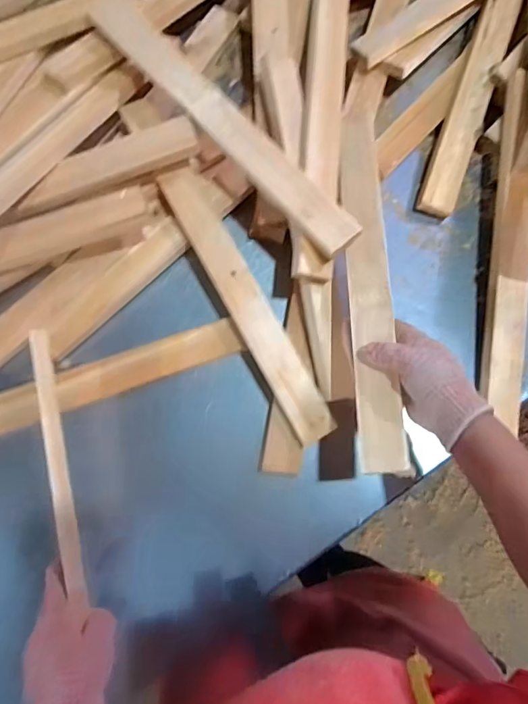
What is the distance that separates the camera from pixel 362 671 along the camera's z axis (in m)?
0.27

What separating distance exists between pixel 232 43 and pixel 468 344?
61.4 cm

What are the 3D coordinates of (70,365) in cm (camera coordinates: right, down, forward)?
(-26.7, 1.8, 62.8)

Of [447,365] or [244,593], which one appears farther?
[244,593]

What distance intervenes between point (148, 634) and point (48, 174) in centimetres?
60.3

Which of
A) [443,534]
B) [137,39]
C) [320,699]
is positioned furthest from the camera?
[443,534]

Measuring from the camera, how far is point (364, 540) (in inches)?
52.84

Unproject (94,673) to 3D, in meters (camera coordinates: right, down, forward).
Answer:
(-0.170, 0.321, 0.454)

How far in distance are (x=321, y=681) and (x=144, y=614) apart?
1.236ft

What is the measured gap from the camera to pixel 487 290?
646mm

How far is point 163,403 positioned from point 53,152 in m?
0.37

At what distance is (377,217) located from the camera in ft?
1.92

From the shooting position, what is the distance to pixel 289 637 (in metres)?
0.66

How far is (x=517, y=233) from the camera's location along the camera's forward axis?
63.9cm

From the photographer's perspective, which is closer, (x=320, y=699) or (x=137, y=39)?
(x=320, y=699)

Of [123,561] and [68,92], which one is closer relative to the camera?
[123,561]

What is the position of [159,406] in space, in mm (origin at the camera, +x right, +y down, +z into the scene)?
(-144, 75, 623)

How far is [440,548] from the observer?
131.9cm

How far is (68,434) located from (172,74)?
490 millimetres

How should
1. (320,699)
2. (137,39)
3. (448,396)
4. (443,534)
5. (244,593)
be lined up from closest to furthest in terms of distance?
(320,699)
(448,396)
(244,593)
(137,39)
(443,534)

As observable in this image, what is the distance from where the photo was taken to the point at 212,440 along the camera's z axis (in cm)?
62.0

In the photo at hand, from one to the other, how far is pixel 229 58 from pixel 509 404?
68.7cm

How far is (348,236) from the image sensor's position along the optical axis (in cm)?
56.0
